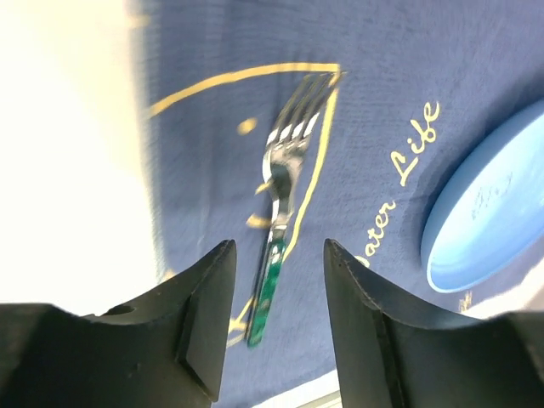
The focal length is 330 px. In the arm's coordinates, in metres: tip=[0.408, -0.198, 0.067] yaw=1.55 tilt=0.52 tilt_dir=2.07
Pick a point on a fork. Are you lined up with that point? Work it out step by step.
Fork: at (287, 142)
Going straight down, the gripper lands at: (247, 203)
Offset right in the image ~ 0.023 m
Offset up in the image ~ 0.031 m
Image right, in the arm's axes = (cos(yaw), sin(yaw)) = (cos(1.55), sin(1.55)) = (0.021, 1.000)
Image up, in the arm's axes = (-sin(yaw), cos(yaw)) = (-1.000, 0.021)
Move = offset right * image right + offset up * image up = 0.023 * (0.021, 1.000) + 0.031 * (-1.000, 0.021) = (-0.031, 0.024) m
Target = tip + move = (0.408, -0.198) + (-0.031, 0.024) = (0.377, -0.174) m
Length of the move = sqrt((-0.031)**2 + 0.024**2) = 0.039 m
Lined up (within 0.02 m)? 0.039 >= 0.02, so no
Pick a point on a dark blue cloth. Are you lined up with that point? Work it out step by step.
Dark blue cloth: at (463, 55)
Going straight down, the gripper lands at: (247, 203)
Offset right in the image ~ 0.132 m
Offset up in the image ~ 0.062 m
Image right, in the arm's axes = (cos(yaw), sin(yaw)) = (cos(1.55), sin(1.55)) = (0.021, 1.000)
Image up, in the arm's axes = (-sin(yaw), cos(yaw)) = (-1.000, 0.021)
Move = offset right * image right + offset up * image up = 0.132 * (0.021, 1.000) + 0.062 * (-1.000, 0.021) = (-0.059, 0.133) m
Target = tip + move = (0.408, -0.198) + (-0.059, 0.133) = (0.349, -0.065) m
Length of the move = sqrt((-0.059)**2 + 0.133**2) = 0.145 m
Lined up (within 0.02 m)? 0.145 >= 0.02, so no
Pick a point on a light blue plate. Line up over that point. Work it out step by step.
Light blue plate: at (486, 217)
Going straight down, the gripper lands at: (247, 203)
Offset right in the image ~ 0.242 m
Offset up in the image ~ -0.096 m
Image right, in the arm's axes = (cos(yaw), sin(yaw)) = (cos(1.55), sin(1.55)) = (0.021, 1.000)
Image up, in the arm's axes = (-sin(yaw), cos(yaw)) = (-1.000, 0.021)
Move = offset right * image right + offset up * image up = 0.242 * (0.021, 1.000) + (-0.096) * (-1.000, 0.021) = (0.101, 0.240) m
Target = tip + move = (0.408, -0.198) + (0.101, 0.240) = (0.509, 0.042) m
Length of the move = sqrt(0.101**2 + 0.240**2) = 0.260 m
Already lined up (within 0.02 m)? 0.260 >= 0.02, so no
